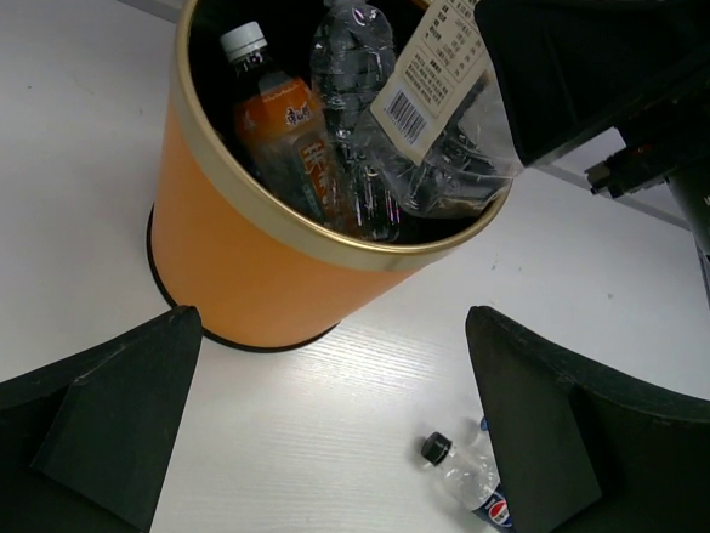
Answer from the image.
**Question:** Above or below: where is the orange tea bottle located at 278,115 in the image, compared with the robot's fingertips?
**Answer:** The orange tea bottle located at 278,115 appears above the robot's fingertips in the image.

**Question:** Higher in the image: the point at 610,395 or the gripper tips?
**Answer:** In the image, the gripper tips appear higher than the point at 610,395.

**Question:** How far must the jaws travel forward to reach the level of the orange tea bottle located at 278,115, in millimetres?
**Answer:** 200 mm ahead.

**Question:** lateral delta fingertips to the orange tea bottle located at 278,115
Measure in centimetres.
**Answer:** Around 4.3 cm to the left.

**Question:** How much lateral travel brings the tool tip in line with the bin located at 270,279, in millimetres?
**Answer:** I'd say 44 mm to the left.

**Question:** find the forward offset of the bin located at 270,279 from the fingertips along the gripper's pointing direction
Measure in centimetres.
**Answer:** Looks like 9.8 cm.

